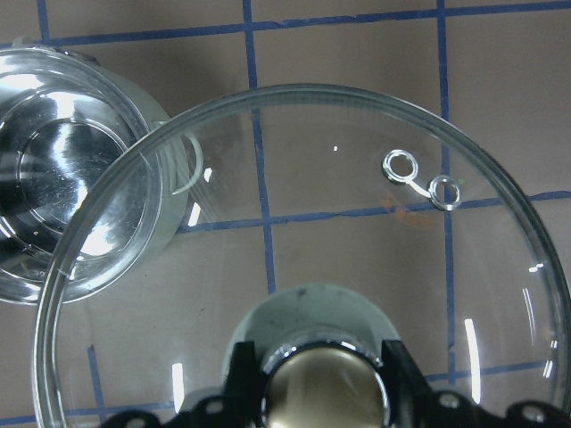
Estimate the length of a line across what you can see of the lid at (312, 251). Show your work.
Physical span ~ 22.1 cm
Opposite edges: (54, 259), (551, 245)
Span in the image = sqrt((551 - 54)**2 + (259 - 245)**2) = 497 px
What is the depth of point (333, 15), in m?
0.502
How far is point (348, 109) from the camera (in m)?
0.195
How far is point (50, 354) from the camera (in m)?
0.182
